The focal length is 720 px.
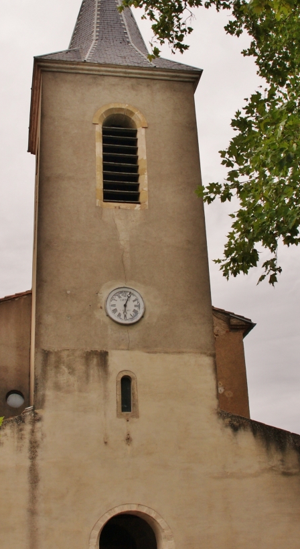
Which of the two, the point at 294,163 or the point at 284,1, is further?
the point at 294,163

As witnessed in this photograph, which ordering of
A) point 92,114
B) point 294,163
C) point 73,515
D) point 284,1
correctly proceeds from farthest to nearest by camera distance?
point 92,114, point 73,515, point 294,163, point 284,1

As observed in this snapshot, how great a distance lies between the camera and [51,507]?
12696mm

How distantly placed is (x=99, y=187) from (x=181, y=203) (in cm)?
188

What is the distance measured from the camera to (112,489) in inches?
515

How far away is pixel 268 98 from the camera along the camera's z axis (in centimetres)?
1117

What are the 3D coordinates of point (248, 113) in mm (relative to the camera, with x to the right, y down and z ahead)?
(1581, -2576, 11438)

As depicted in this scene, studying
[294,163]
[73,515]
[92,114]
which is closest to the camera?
[294,163]

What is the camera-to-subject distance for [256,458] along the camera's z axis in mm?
13853

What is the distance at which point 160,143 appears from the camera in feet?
54.0

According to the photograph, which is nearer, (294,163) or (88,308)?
(294,163)

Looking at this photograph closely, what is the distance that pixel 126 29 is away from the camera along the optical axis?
1894 cm

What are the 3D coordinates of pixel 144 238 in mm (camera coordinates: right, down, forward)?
(-110, -781, 15385)

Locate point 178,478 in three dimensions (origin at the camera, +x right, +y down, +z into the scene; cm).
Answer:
(52, 376, 1340)

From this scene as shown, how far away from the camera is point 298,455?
14.1 metres

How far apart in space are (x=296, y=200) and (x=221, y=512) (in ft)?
20.7

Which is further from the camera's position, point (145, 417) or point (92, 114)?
point (92, 114)

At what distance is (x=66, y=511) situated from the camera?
12.7m

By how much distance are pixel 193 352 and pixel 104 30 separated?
9.22 metres

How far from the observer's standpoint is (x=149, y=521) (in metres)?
13.2

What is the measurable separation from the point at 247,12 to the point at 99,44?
869 cm

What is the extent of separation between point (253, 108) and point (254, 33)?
1.20m

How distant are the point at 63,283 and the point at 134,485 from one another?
13.7ft
